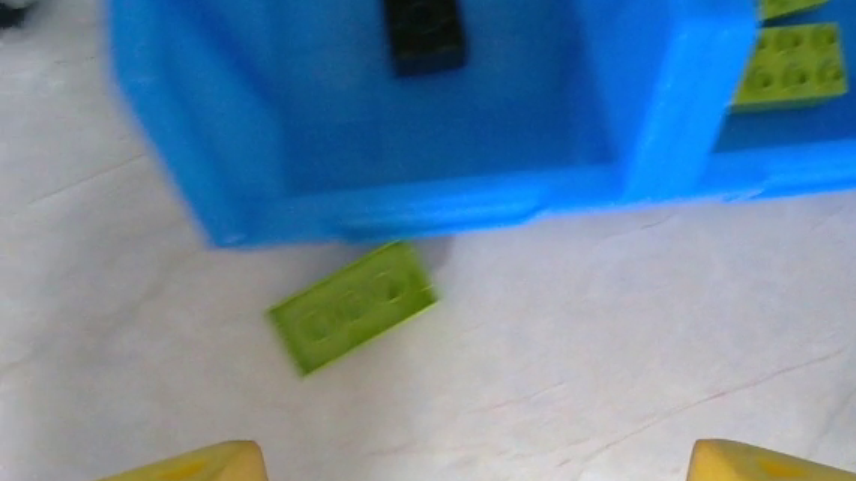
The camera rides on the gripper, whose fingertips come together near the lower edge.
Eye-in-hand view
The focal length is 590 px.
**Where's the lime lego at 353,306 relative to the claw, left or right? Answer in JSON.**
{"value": "left"}

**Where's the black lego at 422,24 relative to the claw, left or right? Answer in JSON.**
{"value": "left"}

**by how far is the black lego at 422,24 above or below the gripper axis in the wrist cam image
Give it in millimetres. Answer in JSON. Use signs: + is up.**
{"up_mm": 51}

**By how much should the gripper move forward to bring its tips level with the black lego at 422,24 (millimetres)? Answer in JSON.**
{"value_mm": 183}

